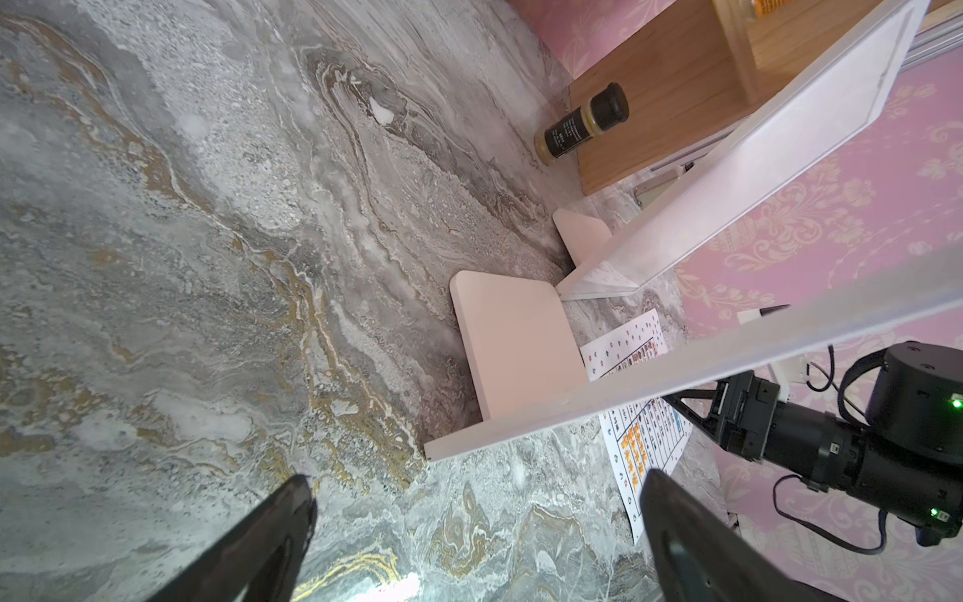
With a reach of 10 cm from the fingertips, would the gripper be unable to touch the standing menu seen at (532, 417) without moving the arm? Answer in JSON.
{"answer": false}
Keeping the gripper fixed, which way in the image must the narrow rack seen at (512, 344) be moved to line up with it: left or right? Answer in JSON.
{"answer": "left"}
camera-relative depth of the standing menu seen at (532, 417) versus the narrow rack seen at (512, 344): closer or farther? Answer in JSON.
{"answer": "closer"}
